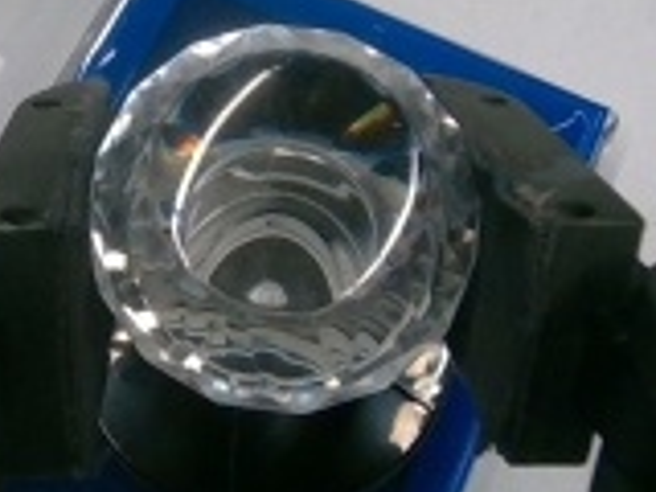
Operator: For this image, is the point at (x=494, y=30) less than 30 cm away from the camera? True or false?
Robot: True.
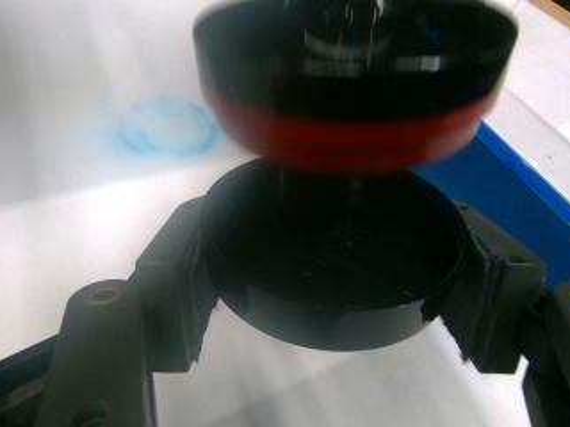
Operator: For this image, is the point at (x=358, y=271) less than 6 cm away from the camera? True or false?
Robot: False.
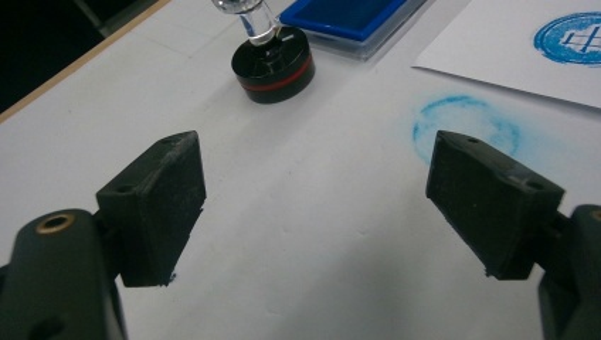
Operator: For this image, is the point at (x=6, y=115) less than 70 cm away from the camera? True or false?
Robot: True.
